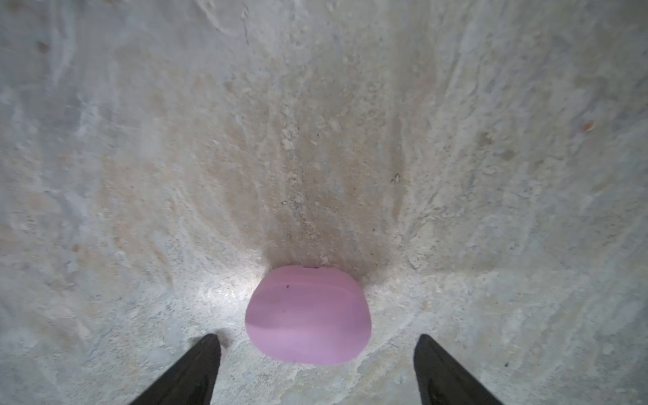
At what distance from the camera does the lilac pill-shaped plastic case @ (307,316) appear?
10.3 centimeters

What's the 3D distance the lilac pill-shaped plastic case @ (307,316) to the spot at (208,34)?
12.6 centimeters

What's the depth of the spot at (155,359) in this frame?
14.7 centimeters

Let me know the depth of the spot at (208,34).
10.1 centimeters

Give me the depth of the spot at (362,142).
10.9 centimeters

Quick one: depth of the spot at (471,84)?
10.1 centimeters

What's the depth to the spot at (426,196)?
11.4 centimeters

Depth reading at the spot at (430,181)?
11.3 centimeters

